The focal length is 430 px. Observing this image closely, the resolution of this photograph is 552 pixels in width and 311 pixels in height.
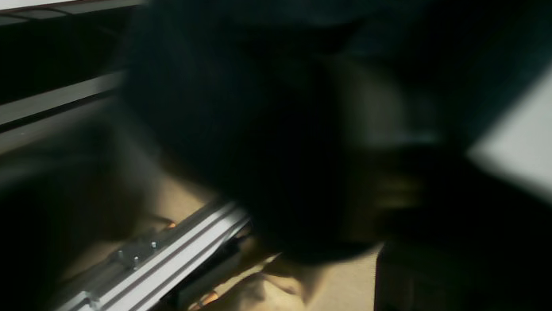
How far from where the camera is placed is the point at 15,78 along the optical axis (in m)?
1.044

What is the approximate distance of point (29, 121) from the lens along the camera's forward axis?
98.8 centimetres

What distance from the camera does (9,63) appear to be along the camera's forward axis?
1.062m

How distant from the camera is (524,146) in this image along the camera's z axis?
23.8 centimetres

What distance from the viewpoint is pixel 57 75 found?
110.6 cm

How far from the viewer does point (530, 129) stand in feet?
0.766

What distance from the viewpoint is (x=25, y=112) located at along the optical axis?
994mm

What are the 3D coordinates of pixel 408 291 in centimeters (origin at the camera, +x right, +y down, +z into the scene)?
(19.8, 20.1, 68.1)

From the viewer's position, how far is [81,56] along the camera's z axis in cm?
117.9

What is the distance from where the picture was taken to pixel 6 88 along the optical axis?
1.012 metres
